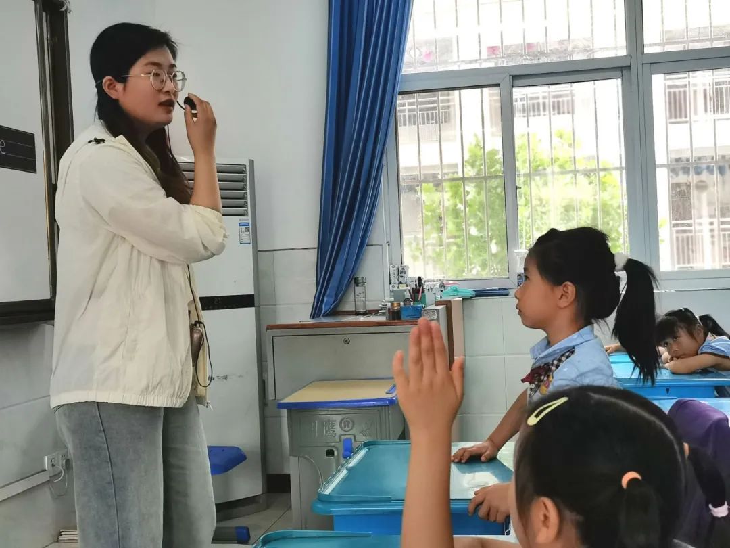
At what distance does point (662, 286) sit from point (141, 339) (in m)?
3.32

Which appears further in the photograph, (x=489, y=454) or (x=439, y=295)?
(x=439, y=295)

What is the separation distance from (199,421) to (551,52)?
10.6ft

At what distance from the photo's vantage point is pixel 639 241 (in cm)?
400

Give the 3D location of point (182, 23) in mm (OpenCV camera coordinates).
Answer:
(-1070, -1466, 4137)

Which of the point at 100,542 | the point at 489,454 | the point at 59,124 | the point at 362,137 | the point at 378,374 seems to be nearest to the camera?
the point at 100,542

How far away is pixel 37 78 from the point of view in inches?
105

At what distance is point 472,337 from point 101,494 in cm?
284

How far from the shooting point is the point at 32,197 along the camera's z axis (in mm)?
2611

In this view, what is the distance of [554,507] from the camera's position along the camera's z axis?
2.65ft

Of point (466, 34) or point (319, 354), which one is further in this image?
point (466, 34)

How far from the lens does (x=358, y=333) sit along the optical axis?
325 cm

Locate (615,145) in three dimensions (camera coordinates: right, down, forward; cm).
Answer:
(143, -73, 403)

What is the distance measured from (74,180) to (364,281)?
2.49 metres

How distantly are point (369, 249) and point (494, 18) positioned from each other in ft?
4.97

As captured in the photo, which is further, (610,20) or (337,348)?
(610,20)

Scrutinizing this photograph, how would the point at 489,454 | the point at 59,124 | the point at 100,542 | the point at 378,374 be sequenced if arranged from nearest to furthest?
1. the point at 100,542
2. the point at 489,454
3. the point at 59,124
4. the point at 378,374

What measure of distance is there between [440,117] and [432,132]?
0.34 ft

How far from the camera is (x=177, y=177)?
5.52 ft

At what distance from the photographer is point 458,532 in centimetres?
135

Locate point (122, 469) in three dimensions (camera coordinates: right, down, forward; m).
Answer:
(-0.47, 0.38, 1.37)

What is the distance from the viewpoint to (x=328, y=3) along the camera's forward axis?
4.04 m

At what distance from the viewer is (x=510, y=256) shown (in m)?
4.06
